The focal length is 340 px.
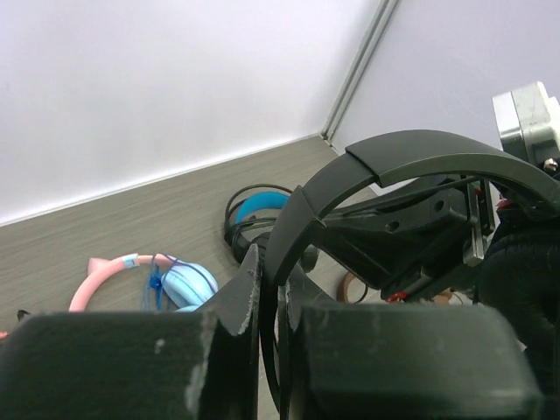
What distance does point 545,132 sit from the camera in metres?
0.155

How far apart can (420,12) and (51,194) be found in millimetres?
775

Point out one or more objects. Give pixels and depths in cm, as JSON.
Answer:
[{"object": "headphones", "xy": [411, 151], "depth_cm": 9.6}]

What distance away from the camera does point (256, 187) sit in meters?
0.744

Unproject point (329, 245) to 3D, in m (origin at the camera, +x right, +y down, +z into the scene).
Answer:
(0.037, 0.026, 0.264)

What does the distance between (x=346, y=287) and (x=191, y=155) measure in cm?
41.0

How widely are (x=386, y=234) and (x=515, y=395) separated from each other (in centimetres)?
20.3

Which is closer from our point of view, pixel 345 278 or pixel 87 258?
pixel 87 258

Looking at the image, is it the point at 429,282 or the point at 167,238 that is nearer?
the point at 429,282

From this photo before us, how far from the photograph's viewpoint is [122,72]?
0.502 meters

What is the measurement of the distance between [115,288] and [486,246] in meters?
0.520

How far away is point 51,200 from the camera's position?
588 millimetres

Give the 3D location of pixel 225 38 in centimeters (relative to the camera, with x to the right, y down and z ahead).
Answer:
(-9.2, -28.7, 56.6)

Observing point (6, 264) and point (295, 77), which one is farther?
point (295, 77)

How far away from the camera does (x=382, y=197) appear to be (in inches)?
9.81

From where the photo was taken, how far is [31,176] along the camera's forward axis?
0.533 meters

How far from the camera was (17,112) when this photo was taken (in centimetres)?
45.6

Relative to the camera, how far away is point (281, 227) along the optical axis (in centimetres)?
11.1
